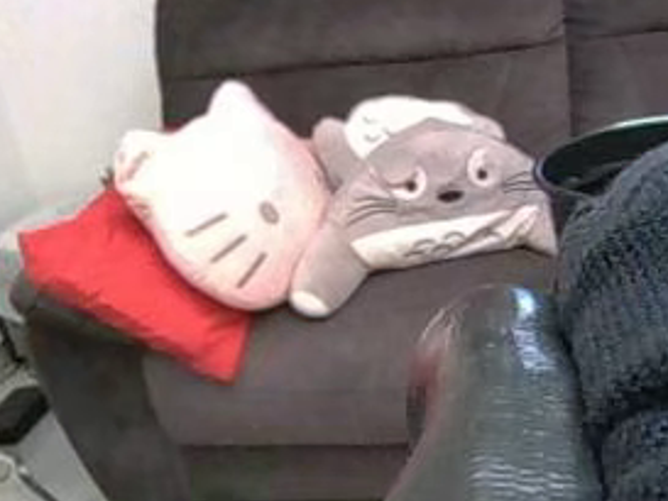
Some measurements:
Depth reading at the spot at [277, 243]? ~4.8 feet
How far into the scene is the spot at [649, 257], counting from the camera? ~0.2 feet
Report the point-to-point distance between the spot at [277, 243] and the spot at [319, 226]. ~0.2 feet
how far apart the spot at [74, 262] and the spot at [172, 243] ~0.5 feet
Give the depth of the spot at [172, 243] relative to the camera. ~4.7 feet
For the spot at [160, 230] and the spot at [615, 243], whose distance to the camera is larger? the spot at [160, 230]
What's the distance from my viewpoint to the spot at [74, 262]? ~4.9 feet
